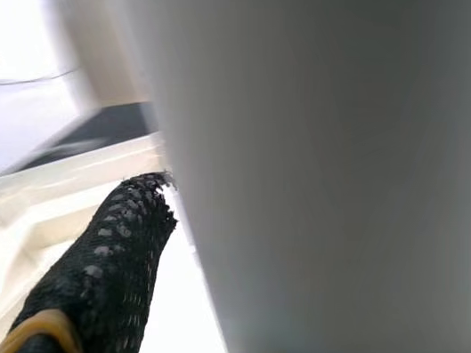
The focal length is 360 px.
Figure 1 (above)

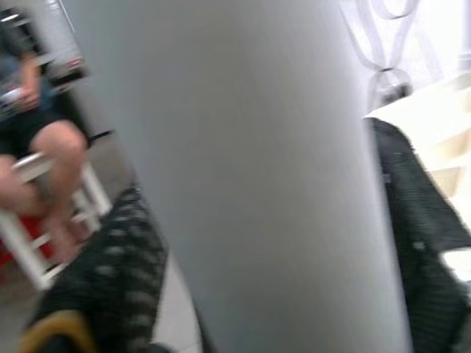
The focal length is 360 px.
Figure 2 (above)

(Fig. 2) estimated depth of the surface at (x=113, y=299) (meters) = 0.062
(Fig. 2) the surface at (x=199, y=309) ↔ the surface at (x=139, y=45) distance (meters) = 0.045
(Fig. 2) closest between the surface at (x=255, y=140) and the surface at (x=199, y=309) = surface at (x=255, y=140)
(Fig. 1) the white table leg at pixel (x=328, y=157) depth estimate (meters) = 0.040
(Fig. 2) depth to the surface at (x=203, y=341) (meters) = 0.066
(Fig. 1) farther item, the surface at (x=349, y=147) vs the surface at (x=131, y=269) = surface at (x=131, y=269)
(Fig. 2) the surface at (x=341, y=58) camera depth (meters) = 0.043
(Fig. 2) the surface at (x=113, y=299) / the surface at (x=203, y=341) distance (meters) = 0.018
